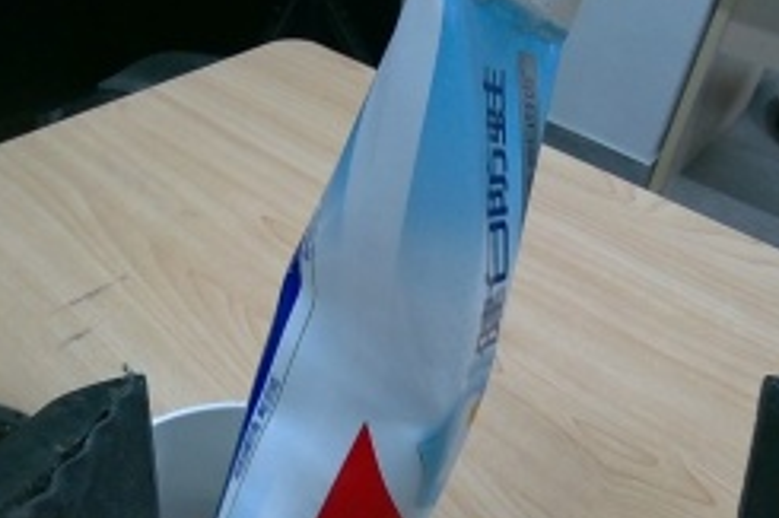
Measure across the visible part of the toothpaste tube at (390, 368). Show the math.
Actual size ~ 3.8 cm
Edge pixels: (272, 333), (482, 396)
Size in pixels = sqrt((482 - 272)**2 + (396 - 333)**2) = 219 px
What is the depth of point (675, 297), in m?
0.347
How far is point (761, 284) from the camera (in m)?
0.360
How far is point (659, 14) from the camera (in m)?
1.266
